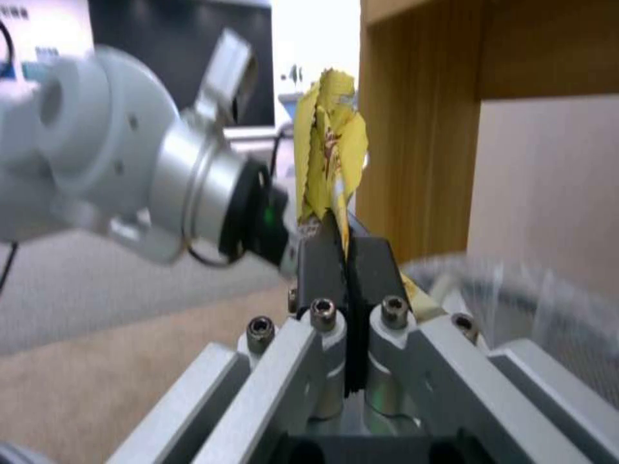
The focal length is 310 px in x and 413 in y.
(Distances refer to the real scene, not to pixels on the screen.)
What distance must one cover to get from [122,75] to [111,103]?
0.016 m

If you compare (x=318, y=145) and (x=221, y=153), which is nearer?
(x=318, y=145)

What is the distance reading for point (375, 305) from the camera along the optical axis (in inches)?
3.86

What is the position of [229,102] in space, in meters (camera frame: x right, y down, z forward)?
(-0.061, -0.073, 0.242)

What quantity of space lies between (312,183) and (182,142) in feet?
0.413

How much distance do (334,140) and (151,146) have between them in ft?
0.493

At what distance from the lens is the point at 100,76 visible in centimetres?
20.6

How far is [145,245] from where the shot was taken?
0.234 meters

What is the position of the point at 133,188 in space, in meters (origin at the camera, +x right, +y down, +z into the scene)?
(-0.125, -0.022, 0.224)

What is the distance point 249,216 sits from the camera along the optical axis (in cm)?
23.1

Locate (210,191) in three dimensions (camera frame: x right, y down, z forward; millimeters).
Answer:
(-70, -20, 224)

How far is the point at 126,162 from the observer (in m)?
0.217

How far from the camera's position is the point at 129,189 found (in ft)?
0.733

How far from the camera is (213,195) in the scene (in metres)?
0.223

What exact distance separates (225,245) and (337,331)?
156 mm

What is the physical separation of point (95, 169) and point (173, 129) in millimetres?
54

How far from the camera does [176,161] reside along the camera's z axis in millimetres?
222

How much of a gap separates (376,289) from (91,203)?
216 millimetres

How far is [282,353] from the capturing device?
0.245 ft
